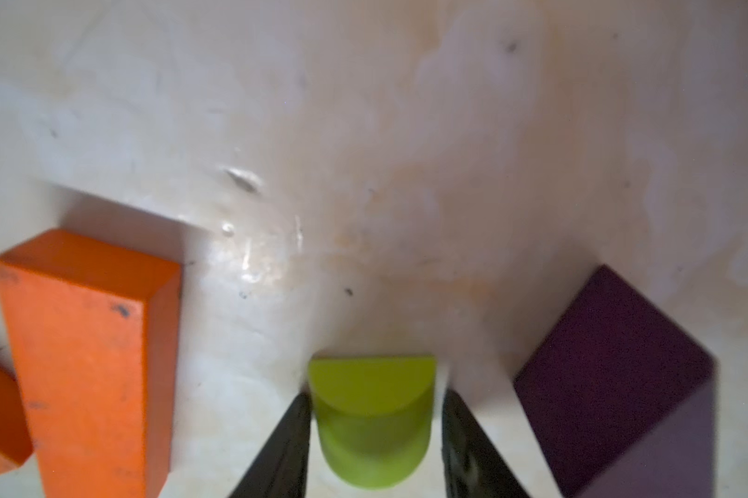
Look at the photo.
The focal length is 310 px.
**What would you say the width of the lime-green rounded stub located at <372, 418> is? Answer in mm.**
Probably around 31 millimetres.

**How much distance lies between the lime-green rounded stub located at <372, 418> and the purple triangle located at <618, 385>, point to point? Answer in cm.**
It comes to 5.5 centimetres.

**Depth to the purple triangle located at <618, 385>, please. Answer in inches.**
About 2.6 inches.

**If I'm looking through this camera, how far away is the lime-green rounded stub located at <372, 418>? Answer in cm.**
Depth: 7.9 centimetres.

